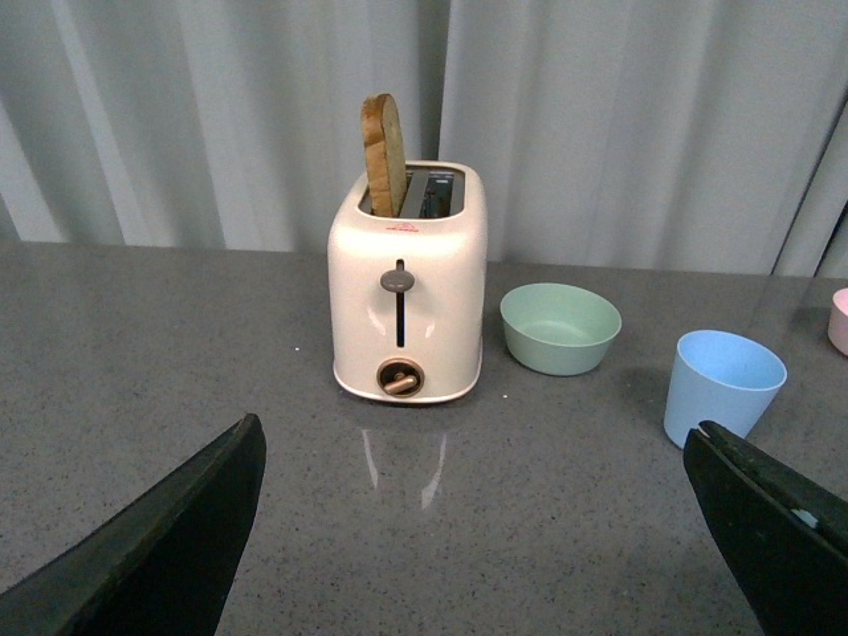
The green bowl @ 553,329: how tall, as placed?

4.6 cm.

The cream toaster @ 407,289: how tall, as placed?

16.5 cm.

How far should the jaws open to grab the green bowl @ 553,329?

11.4 cm.

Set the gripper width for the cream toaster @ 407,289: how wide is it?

12.3 cm.

